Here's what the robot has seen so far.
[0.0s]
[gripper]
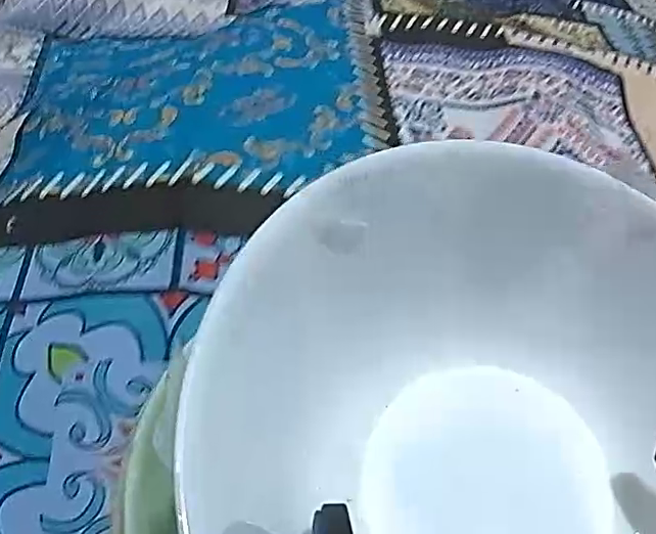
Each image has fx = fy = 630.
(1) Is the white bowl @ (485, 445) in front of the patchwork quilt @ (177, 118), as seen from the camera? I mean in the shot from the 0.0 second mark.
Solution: Yes.
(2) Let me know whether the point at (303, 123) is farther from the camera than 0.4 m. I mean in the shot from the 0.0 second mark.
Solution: No.
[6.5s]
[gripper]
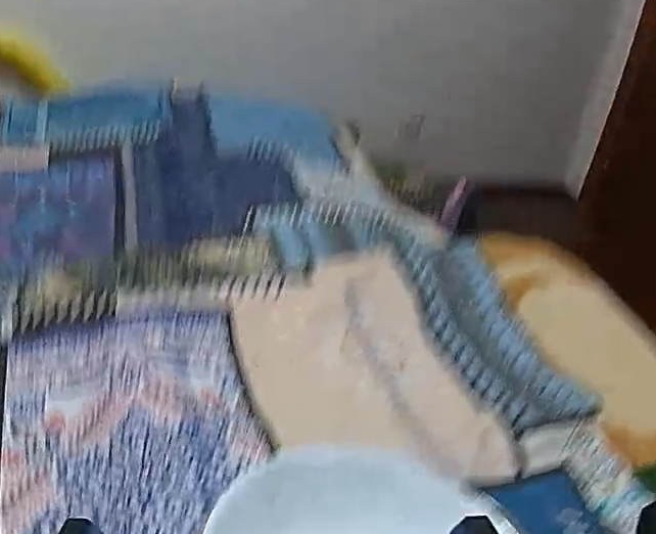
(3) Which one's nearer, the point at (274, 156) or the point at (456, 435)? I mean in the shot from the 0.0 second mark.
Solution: point at (456, 435)
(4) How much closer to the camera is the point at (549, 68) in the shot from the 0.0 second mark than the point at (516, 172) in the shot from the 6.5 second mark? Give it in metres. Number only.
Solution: 1.960
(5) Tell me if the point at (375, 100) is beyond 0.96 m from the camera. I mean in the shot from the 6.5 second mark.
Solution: Yes.
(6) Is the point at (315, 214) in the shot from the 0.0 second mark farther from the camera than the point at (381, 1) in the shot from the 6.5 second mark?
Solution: No.
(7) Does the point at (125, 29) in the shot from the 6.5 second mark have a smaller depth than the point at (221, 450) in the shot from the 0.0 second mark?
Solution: No.
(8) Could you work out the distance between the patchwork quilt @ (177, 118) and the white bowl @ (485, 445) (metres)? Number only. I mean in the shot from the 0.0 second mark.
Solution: 0.213
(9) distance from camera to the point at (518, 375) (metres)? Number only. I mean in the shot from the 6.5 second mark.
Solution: 0.472
